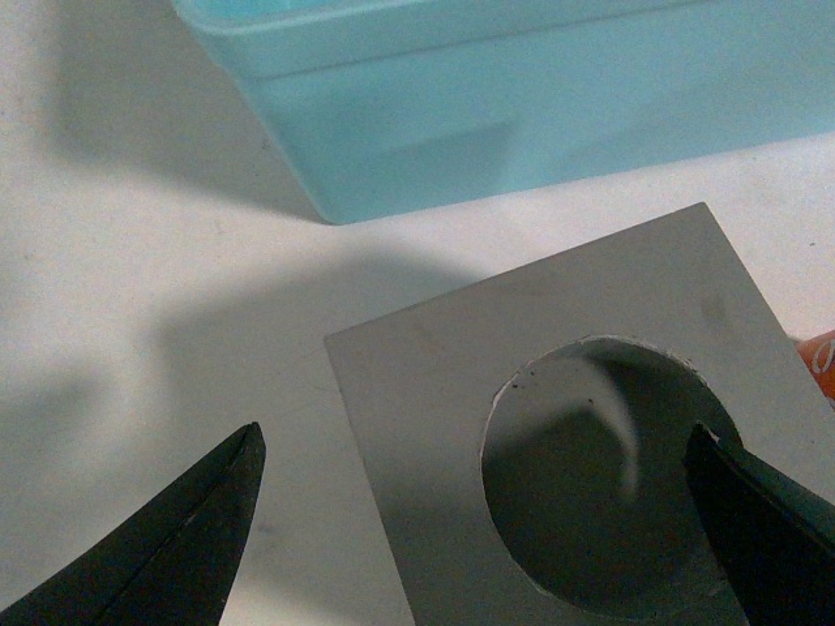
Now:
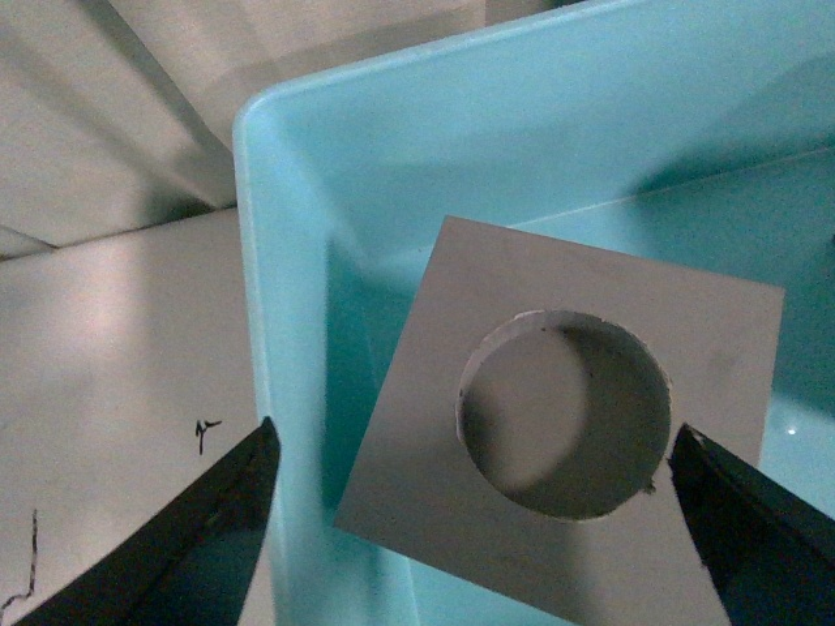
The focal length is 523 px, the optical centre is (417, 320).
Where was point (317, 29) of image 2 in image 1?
out of view
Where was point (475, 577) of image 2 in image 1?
out of view
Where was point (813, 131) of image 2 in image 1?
out of view
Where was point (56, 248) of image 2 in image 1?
out of view
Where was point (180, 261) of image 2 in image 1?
out of view
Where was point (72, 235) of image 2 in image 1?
out of view
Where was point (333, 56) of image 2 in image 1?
out of view
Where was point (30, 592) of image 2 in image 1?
out of view
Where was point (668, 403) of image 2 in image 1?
moved
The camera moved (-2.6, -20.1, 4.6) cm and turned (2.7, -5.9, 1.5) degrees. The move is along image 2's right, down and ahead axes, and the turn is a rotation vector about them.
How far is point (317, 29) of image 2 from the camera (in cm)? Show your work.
In image 1: out of view, so can't triangulate
Depth by eye: about 16.0 cm
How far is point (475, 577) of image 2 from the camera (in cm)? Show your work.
In image 1: out of view, so can't triangulate
Depth by eye: about 11.6 cm
